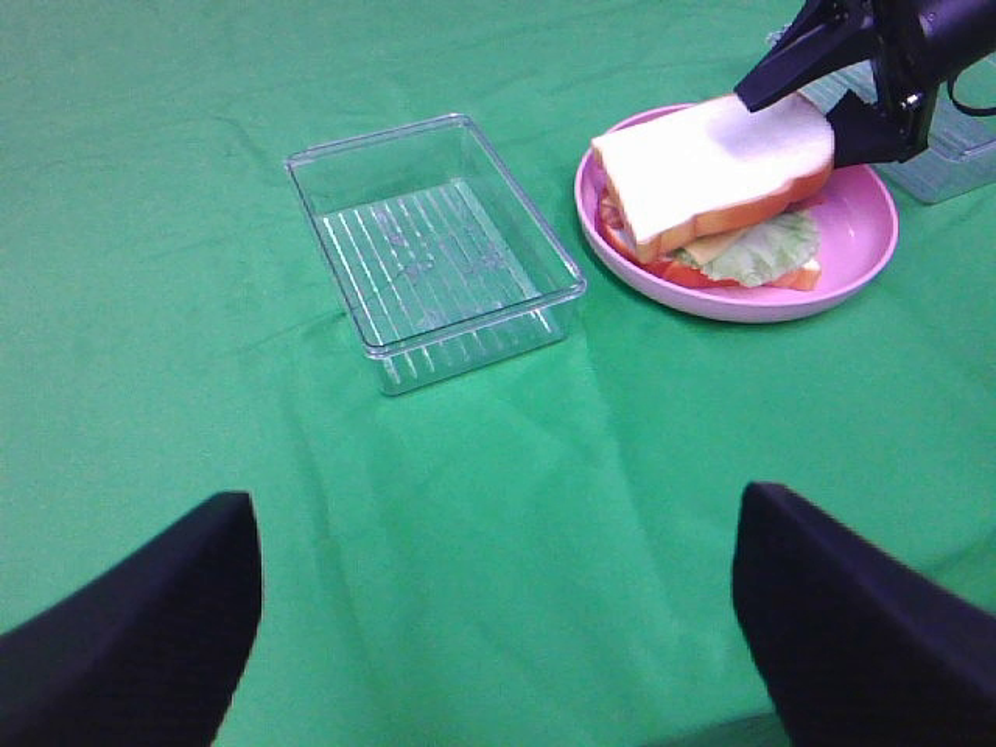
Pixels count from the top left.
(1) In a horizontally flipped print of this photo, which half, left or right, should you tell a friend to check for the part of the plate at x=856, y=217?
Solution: left
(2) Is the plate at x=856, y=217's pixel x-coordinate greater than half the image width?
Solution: yes
